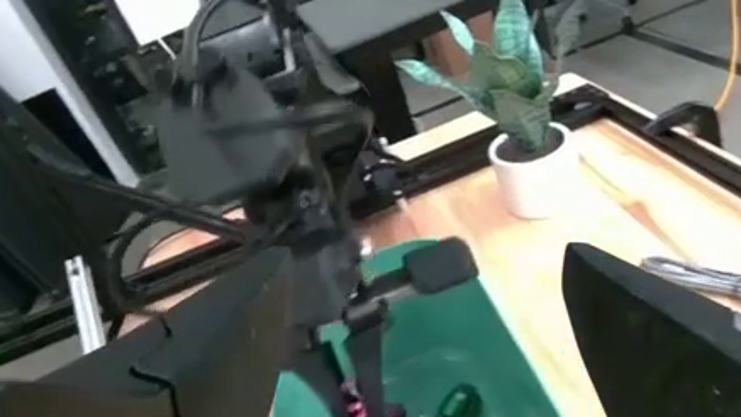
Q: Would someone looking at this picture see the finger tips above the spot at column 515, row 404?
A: Yes.
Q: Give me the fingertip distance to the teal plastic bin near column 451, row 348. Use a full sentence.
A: From the fingertips, the distance to the teal plastic bin near column 451, row 348 comes to 40.7 centimetres.
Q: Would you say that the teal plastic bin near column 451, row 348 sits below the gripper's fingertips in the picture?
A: Yes.
